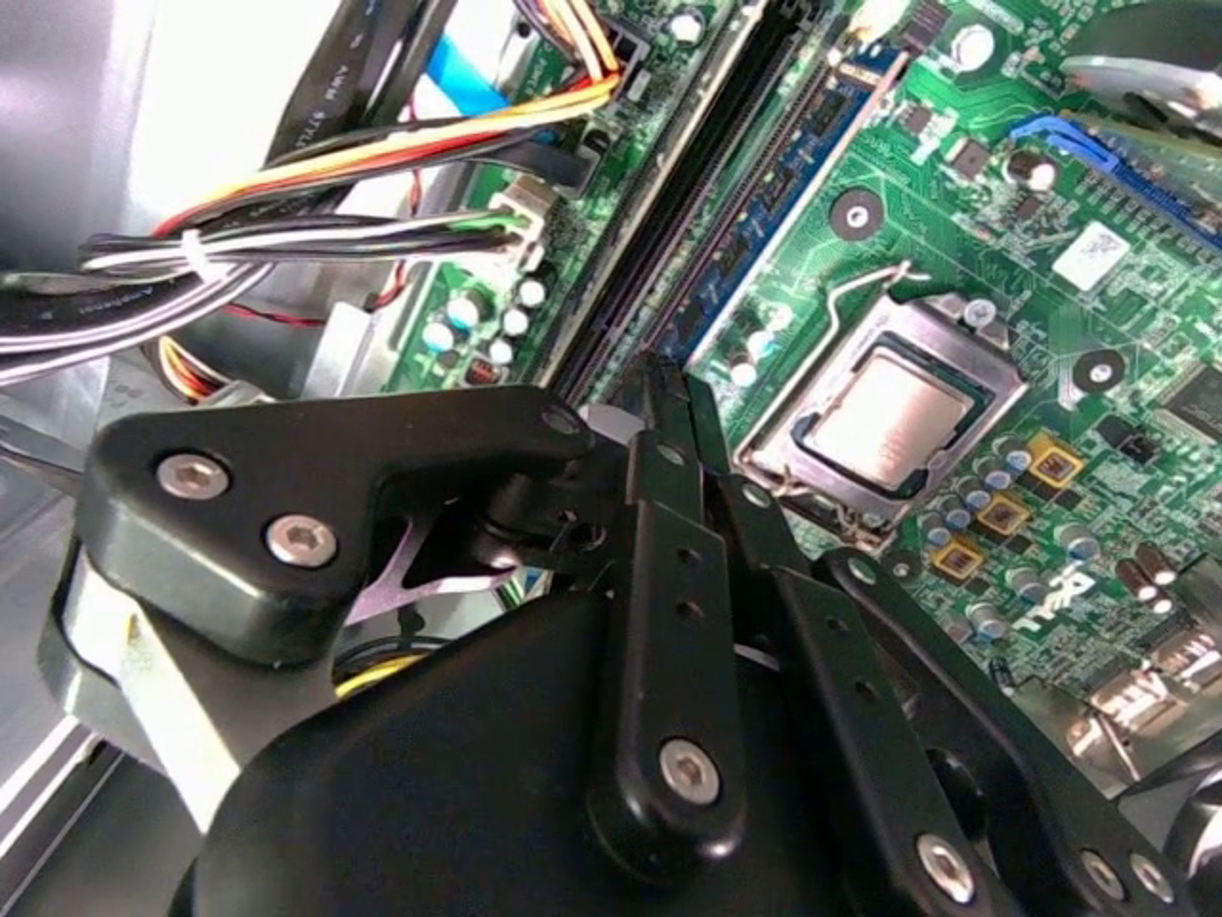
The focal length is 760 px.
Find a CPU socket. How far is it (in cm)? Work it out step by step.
Position in the image: (871, 425)
Opposite edges: (796, 509), (962, 324)
Size in the image = √((962 - 796)² + (509 - 324)²) = 249 px
Actual size ≈ 6.5 cm
Depth = focal length · actual size / size in the image = 760 · 6.5 / 249 = 19.8 cm
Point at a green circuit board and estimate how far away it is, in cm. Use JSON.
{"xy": [990, 239], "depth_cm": 17.4}
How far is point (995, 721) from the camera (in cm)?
9.8
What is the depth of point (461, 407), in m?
0.111
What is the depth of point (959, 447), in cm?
19.7
